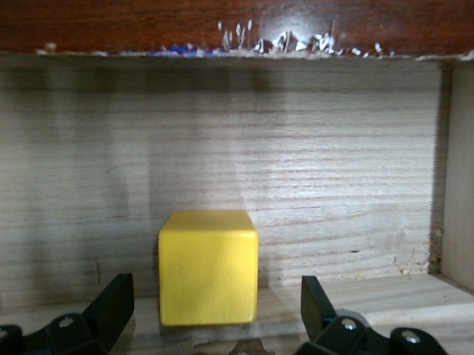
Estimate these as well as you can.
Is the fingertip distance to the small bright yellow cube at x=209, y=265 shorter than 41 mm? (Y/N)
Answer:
Y
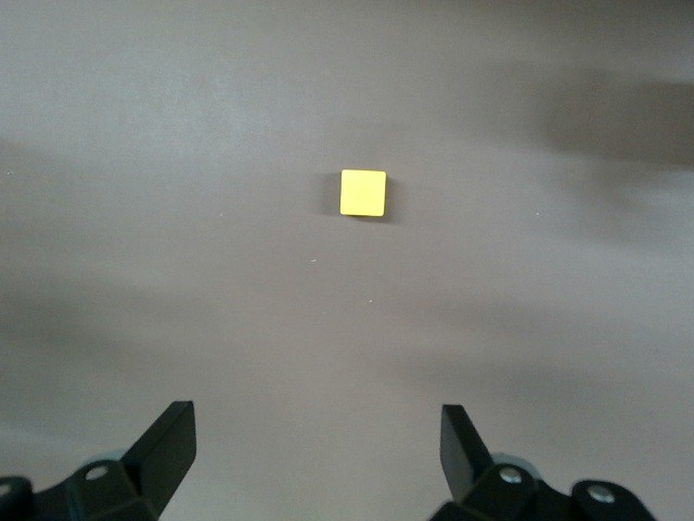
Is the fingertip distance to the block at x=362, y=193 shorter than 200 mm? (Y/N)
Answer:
N
